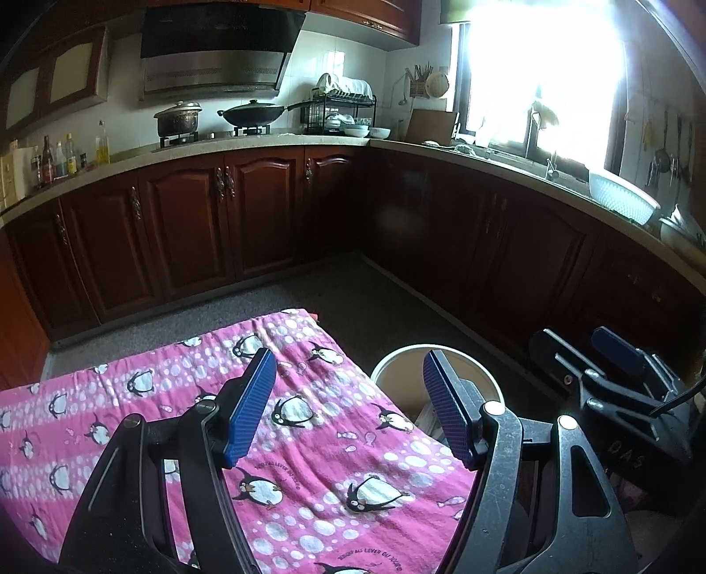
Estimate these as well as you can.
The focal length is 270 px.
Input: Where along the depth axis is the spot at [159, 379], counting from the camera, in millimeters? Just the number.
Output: 317
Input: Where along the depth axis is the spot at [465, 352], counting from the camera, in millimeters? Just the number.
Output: 1137
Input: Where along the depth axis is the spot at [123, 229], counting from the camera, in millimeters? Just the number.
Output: 852
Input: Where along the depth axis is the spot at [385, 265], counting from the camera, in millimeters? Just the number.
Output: 1593
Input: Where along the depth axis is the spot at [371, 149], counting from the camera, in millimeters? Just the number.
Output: 1383
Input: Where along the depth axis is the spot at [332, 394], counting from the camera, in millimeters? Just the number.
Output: 340
